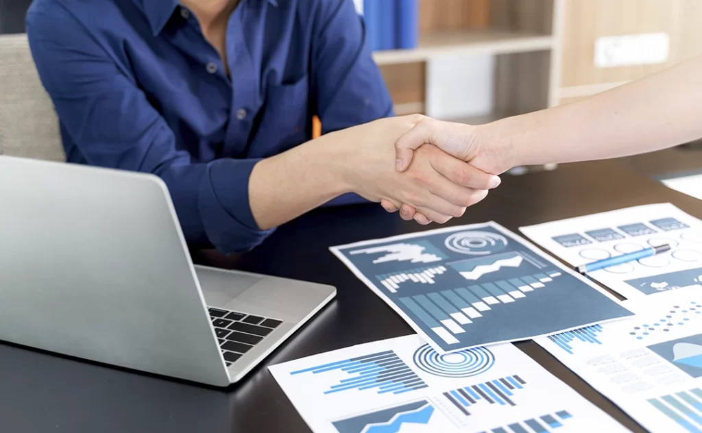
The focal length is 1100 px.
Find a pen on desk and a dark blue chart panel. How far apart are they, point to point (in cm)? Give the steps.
Pen on desk: pixel (622, 258), depth ≈ 132.0 cm
Dark blue chart panel: pixel (477, 286), depth ≈ 126.7 cm
Difference across the image ≈ 18.3 cm
Depth difference = 132.0 − 126.7 = 5.3 cm
Distance = √(difference across the image² + depth difference²) = √(18.3² + 5.3²) = 19.1 cm
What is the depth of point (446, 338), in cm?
116.0
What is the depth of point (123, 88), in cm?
152.2
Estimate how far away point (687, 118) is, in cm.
124.5
